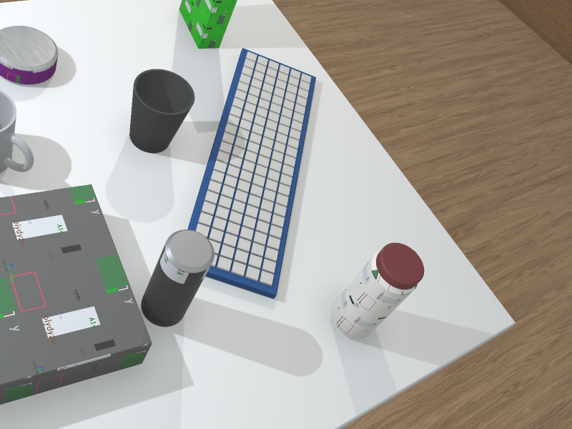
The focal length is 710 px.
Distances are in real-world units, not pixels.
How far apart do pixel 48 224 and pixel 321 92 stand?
21.46 inches

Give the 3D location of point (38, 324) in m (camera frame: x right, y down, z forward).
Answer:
(-0.250, 0.112, 0.717)

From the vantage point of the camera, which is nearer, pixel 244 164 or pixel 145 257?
pixel 145 257

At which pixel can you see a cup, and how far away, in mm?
(161,97), 966 mm

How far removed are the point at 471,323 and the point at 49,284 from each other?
0.576 meters

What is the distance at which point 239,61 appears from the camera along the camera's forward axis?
112.2 cm

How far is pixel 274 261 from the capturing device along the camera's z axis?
3.019ft

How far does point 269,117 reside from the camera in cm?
106.8

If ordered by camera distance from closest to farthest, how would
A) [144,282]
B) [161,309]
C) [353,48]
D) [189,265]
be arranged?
[189,265] → [161,309] → [144,282] → [353,48]

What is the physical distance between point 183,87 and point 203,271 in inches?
12.33

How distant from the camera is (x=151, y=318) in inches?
32.01

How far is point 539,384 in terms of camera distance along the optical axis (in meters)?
2.155

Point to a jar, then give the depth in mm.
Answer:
(377,290), 824 mm

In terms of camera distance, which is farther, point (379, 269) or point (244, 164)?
point (244, 164)

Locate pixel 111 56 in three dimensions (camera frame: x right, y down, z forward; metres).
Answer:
(-0.258, -0.233, 1.047)

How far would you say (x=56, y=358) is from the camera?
0.704m

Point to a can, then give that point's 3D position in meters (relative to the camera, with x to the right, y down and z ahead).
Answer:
[26,55], at (-0.345, -0.212, 0.943)

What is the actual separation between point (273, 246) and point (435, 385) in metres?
1.254

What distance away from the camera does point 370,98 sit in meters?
2.659

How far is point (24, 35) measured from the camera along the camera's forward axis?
3.156 feet

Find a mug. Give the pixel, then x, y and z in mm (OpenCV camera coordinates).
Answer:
[11, 138], at (-317, -88, 816)
